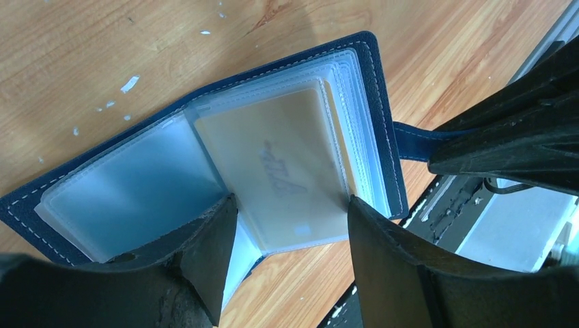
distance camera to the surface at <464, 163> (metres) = 0.114
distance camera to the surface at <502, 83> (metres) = 0.312
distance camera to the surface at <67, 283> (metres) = 0.039
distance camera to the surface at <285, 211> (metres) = 0.147
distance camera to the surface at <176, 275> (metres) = 0.068
